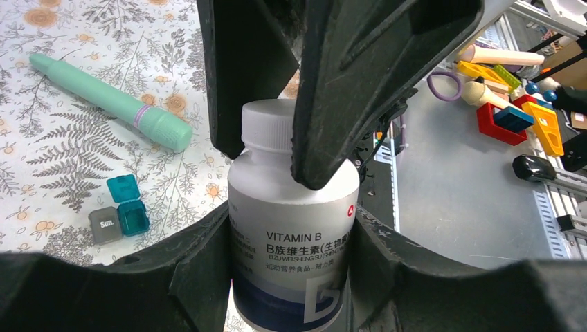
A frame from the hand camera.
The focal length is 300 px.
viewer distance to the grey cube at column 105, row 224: 13.2 inches
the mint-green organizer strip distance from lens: 15.6 inches
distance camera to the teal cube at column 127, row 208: 13.7 inches
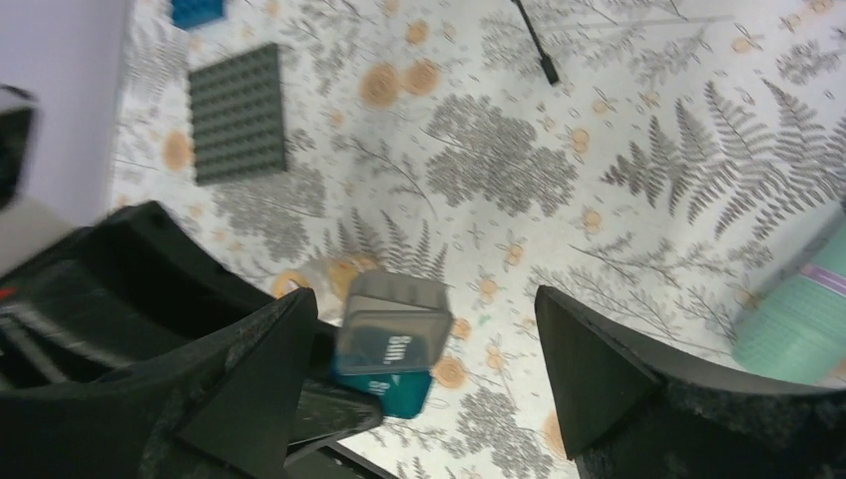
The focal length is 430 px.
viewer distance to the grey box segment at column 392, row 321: 6.0 inches
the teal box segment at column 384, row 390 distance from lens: 6.6 inches
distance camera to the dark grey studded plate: 17.6 inches
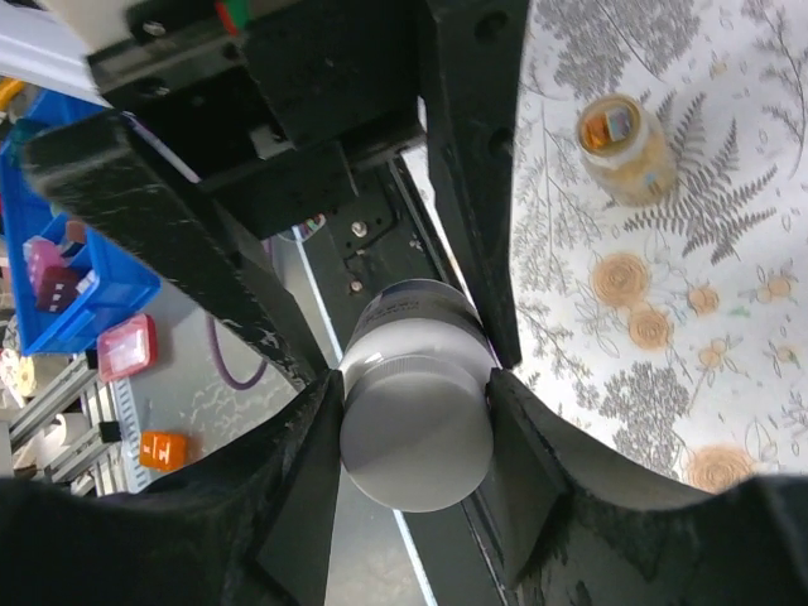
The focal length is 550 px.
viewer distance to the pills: 13.3 inches
